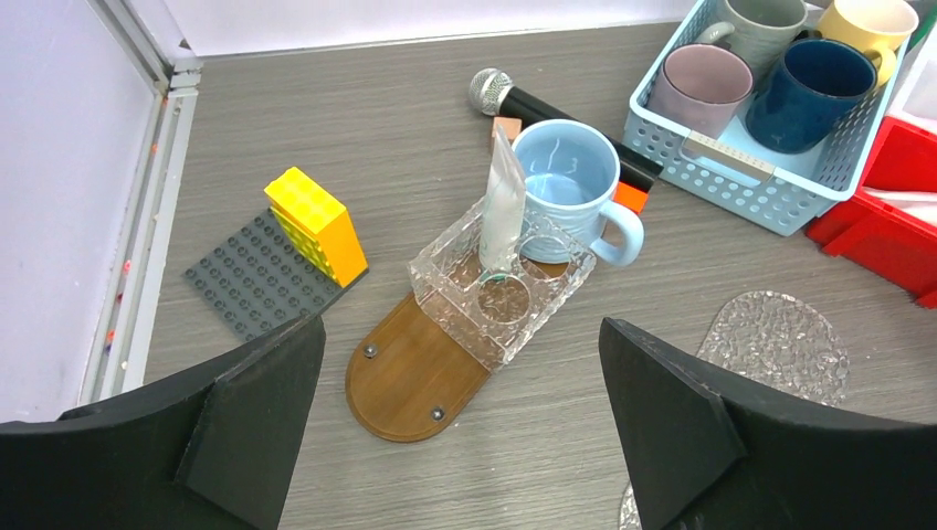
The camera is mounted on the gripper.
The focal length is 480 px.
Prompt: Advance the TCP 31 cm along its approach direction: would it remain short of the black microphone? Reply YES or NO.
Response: YES.

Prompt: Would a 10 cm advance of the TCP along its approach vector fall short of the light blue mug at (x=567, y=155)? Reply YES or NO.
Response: YES.

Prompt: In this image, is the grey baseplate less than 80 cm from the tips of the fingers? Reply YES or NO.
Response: YES.

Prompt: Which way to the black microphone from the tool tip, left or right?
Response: right

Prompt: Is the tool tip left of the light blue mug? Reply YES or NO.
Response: YES.

